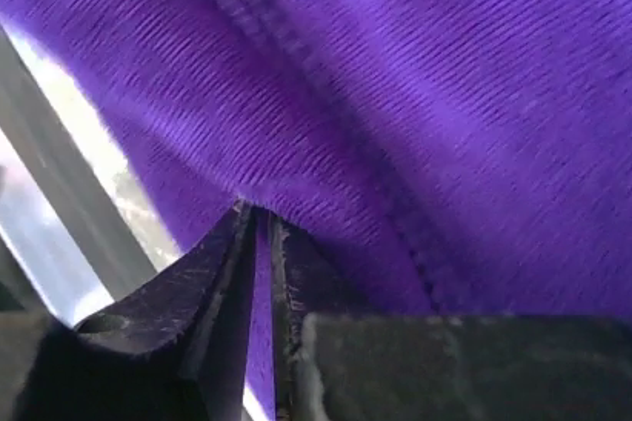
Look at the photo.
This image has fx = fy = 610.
(1) How far from the camera would you say the purple cloth at column 440, row 19 is? Round it. Say it as you would aloud.
Solution: Ten centimetres.
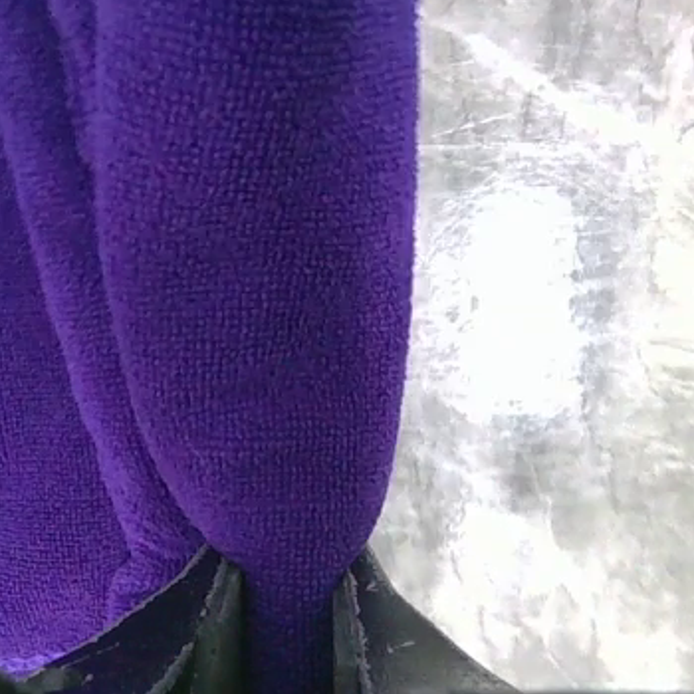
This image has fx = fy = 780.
(2) How far from the camera would you say the purple cloth at column 58, row 234 is? Round it. Say it as you would aloud.
Solution: Thirteen centimetres.
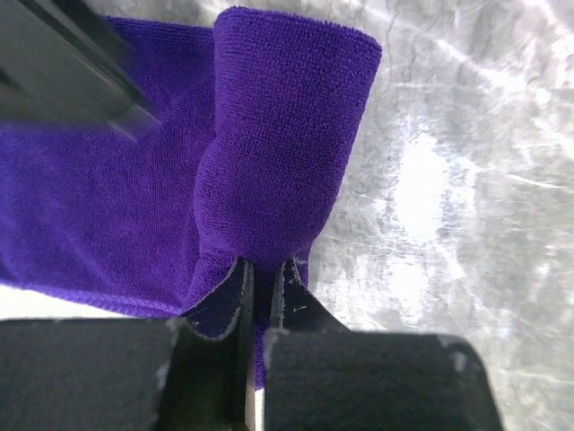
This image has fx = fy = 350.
(3) How far from the camera would you say the purple cloth at column 118, row 224 is? Round it. Say it as you would aloud.
Solution: Eighteen centimetres.
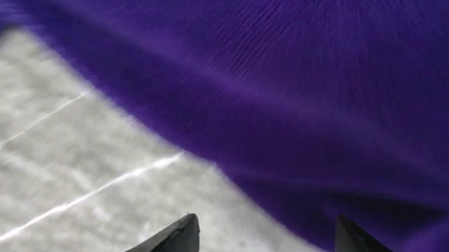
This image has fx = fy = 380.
(4) How far from the camera would you say the purple cloth at column 387, row 88 is? Round it. Say it as you would aloud.
Solution: Thirteen centimetres.
